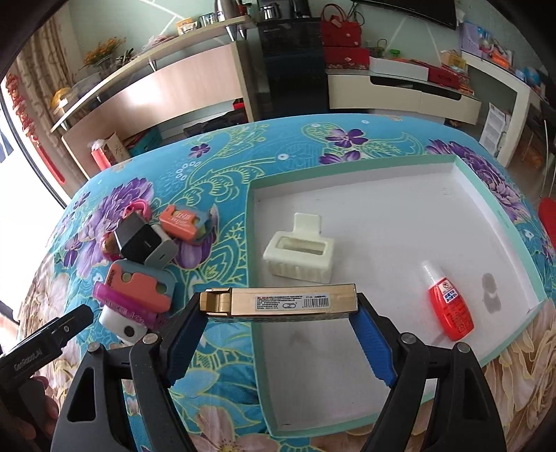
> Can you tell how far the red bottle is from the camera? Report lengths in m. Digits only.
0.117
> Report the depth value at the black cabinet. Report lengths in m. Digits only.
0.859
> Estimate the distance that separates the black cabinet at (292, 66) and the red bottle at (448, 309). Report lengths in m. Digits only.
1.224
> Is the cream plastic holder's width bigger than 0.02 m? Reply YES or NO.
YES.
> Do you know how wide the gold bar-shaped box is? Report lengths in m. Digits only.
0.014
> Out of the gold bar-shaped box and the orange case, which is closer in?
gold bar-shaped box
